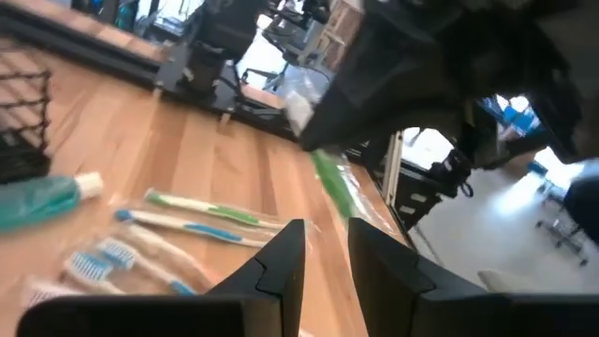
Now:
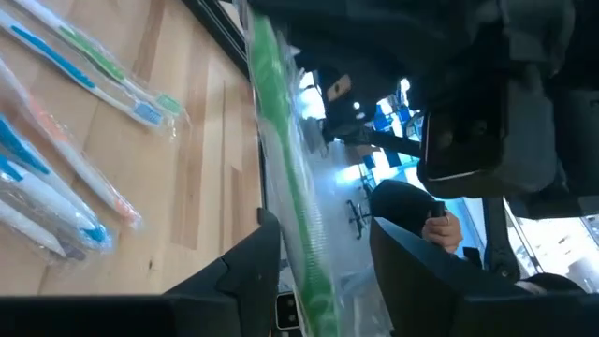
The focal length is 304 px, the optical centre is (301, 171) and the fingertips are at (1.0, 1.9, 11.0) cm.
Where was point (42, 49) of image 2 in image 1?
[203, 229]
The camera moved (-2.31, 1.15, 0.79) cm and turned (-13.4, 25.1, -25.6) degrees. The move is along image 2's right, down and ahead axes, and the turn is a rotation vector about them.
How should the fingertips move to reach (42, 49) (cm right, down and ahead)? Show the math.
In image 1: (203, 229)
Lens distortion: small, but the point shifts too little to triangulate reliably
Depth ~ 22.1 cm
Right of the camera ~ -19.1 cm
Down from the camera ~ -9.0 cm
From the fingertips = (right, down, depth) - fingertips = (-19.1, -9.0, 22.1) - (1.0, 1.9, 11.0) = (-20.1, -10.9, 11.1) cm
Would the fingertips close on that exact spot? no
